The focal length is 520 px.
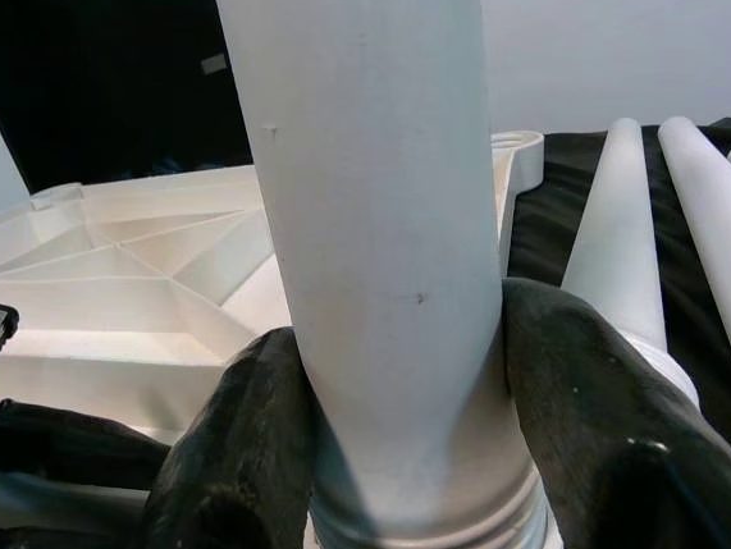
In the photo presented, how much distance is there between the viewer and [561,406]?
66mm

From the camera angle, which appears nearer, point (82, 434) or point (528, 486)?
point (528, 486)

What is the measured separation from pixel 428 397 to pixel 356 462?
17 millimetres

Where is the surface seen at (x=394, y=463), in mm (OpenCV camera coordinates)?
(5, 30, 84)

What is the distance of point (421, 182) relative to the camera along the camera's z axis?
0.070m

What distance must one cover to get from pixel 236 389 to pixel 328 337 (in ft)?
0.052

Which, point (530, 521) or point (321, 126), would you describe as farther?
point (530, 521)

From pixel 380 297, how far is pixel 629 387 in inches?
1.30

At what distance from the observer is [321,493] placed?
0.089 m

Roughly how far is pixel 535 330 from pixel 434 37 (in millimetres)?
41

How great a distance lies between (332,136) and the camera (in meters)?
0.067

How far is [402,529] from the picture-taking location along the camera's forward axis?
0.086 m

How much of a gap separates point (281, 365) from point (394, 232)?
2.6cm

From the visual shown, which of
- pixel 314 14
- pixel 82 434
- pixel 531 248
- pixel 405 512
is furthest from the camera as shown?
pixel 531 248

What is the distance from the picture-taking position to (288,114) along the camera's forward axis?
67 mm

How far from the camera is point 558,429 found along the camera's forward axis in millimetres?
67

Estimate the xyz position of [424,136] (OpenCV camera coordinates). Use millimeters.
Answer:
(8, -18, 68)

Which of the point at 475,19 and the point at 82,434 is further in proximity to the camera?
the point at 82,434

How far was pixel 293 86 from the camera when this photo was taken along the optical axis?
0.066 m

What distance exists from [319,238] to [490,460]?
0.047 meters

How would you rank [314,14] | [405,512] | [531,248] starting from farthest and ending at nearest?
1. [531,248]
2. [405,512]
3. [314,14]

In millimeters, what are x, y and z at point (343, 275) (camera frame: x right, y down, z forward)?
(-3, 0, 74)

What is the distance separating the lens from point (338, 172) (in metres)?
0.069
